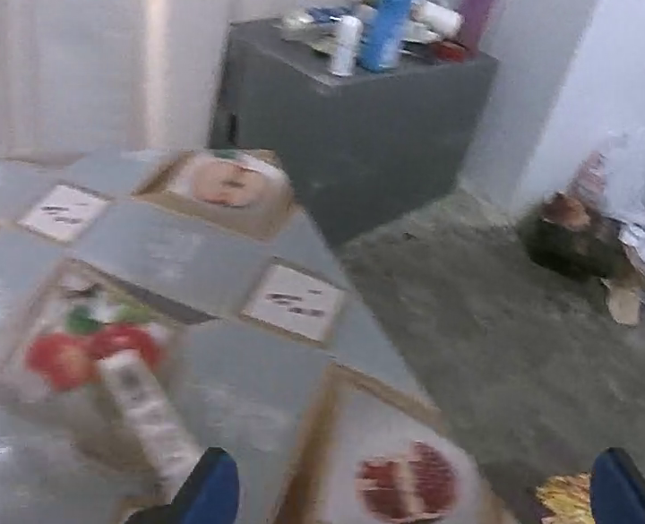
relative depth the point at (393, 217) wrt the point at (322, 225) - 169mm
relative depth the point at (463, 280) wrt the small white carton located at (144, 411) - 949mm
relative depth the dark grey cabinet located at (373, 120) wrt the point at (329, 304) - 640mm
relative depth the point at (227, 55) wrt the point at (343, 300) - 661mm
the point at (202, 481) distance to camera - 101mm
